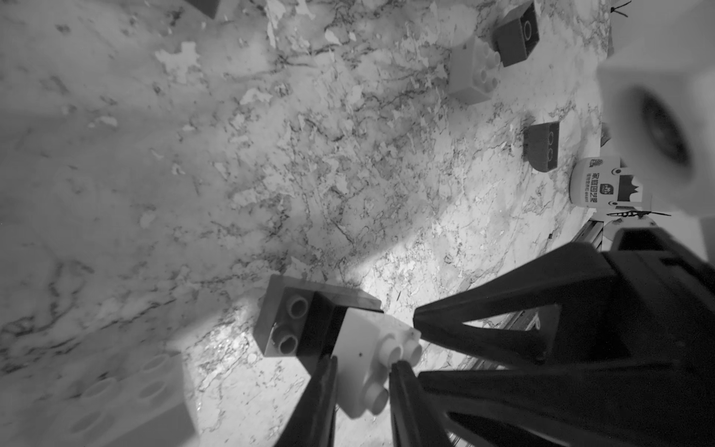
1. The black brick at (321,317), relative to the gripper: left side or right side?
Going by the photo, left.
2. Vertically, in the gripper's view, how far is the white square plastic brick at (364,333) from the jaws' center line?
I'd say 0.013 meters up.
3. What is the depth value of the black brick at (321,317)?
0.113 meters, roughly.
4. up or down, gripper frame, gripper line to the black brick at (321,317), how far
0.003 meters up.
